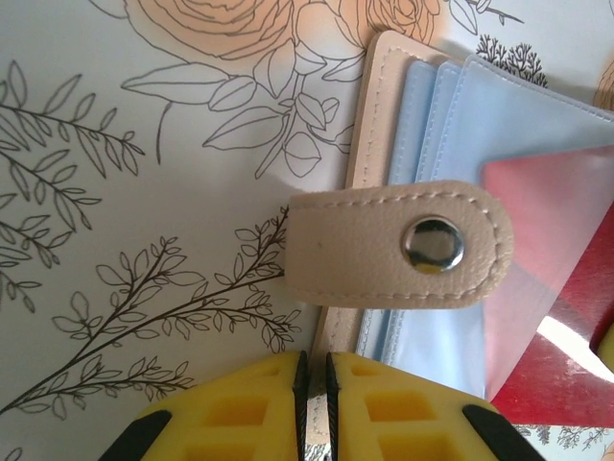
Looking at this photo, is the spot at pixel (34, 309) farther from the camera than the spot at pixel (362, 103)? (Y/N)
N

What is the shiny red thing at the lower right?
It looks like a glossy red card or sheet, partly tucked under a clear sleeve.

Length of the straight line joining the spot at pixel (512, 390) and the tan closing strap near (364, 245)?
9.8 centimeters

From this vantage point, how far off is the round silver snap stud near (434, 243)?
5.6 centimeters

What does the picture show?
Yellow gripper fingers are over the edge of a tan card holder with a snap strap and clear bluish sleeves, lying on a white surface printed with flowers and leafy sprigs.

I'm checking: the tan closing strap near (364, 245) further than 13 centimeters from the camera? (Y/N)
N

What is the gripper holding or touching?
Its fingertips are at the tan edge of the card holder, but it isn't clear whether they are gripping it.

